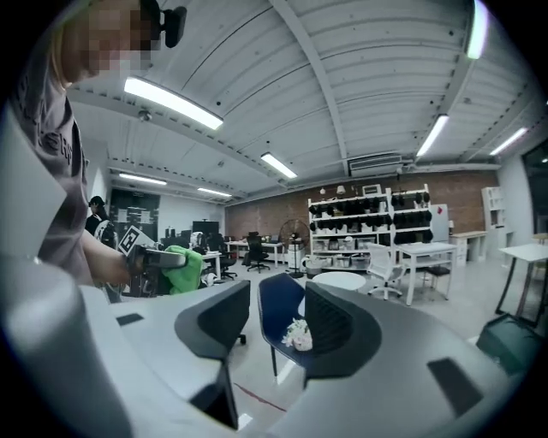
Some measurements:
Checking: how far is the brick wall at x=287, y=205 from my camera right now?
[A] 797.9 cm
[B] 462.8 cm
[B]

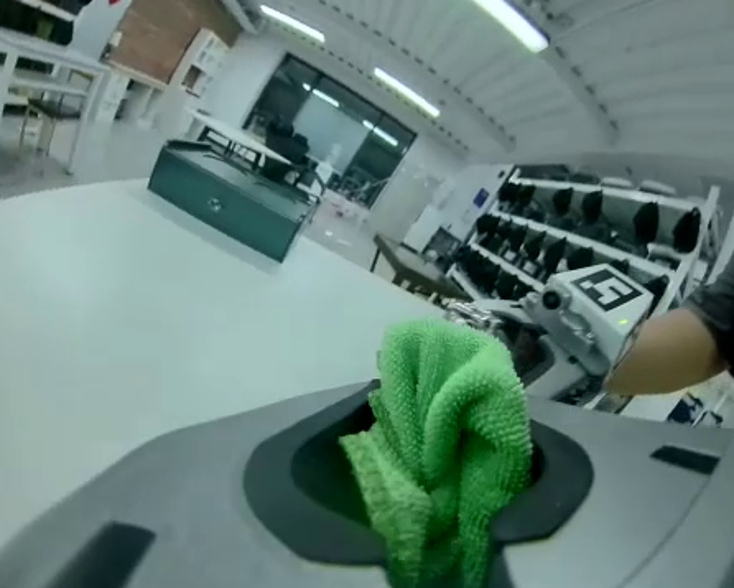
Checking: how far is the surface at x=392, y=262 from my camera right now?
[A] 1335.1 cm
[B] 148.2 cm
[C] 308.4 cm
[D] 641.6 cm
[B]

